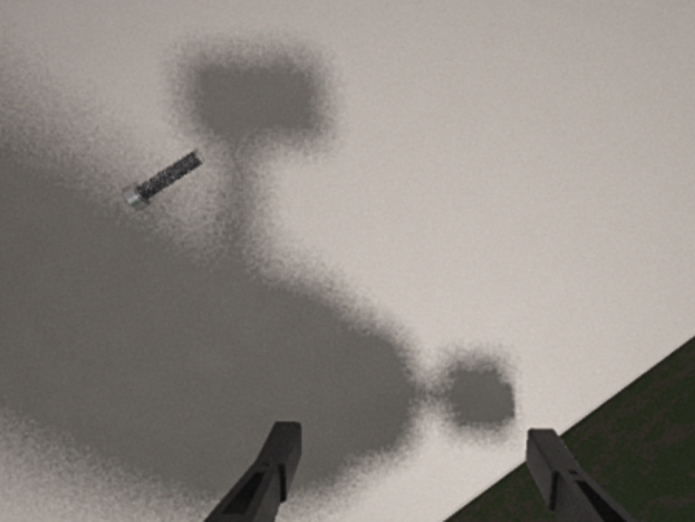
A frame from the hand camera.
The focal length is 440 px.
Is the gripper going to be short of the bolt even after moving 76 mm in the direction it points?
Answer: nope
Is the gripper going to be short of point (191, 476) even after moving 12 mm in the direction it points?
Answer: yep
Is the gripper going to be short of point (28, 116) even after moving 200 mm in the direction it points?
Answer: nope
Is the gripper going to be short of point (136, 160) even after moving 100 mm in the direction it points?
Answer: nope
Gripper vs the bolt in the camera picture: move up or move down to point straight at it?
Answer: up
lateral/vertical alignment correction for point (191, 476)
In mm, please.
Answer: left 94 mm, down 32 mm
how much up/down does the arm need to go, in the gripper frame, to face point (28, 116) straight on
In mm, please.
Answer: up 126 mm
